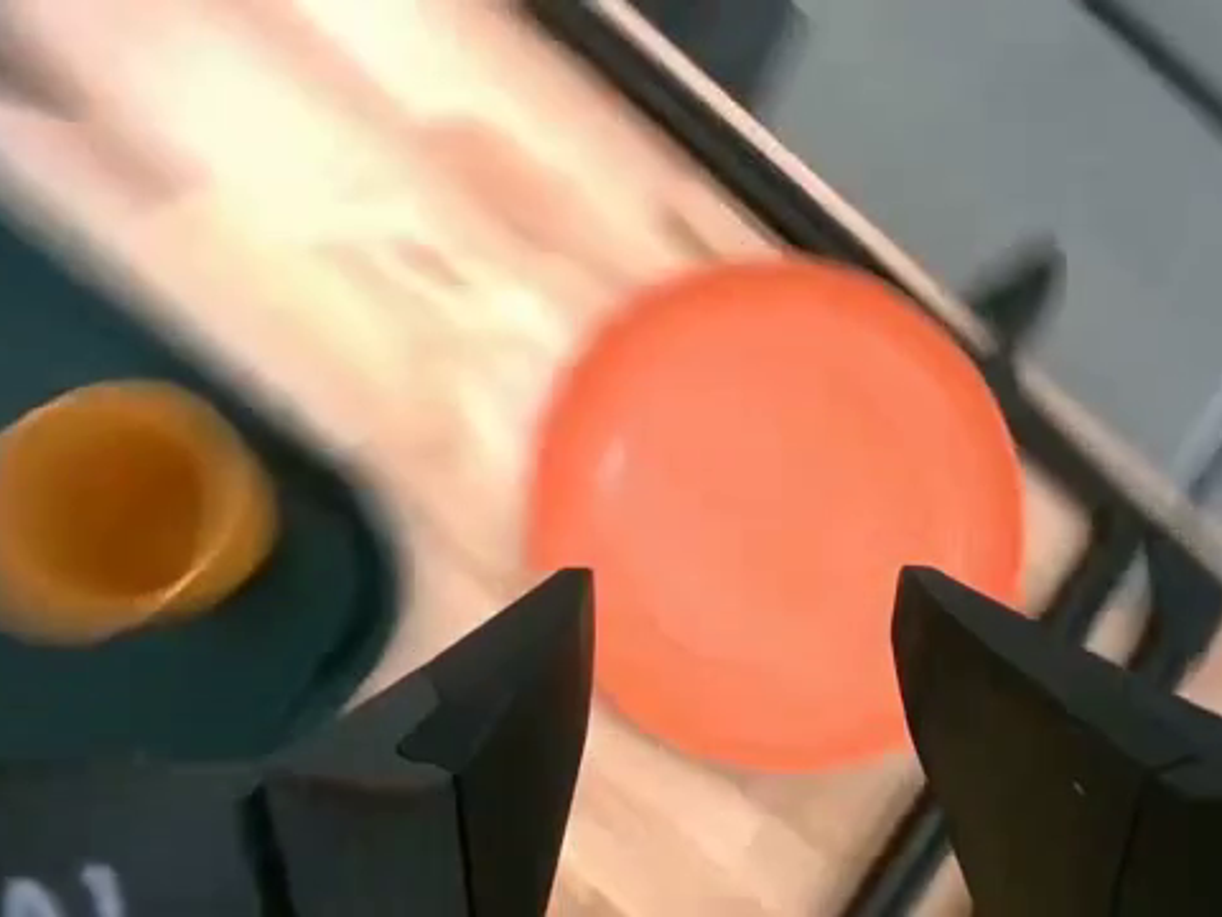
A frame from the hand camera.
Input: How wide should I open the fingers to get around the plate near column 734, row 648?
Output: My estimate is 10 in.
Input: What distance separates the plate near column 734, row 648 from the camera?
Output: That's 16 in.
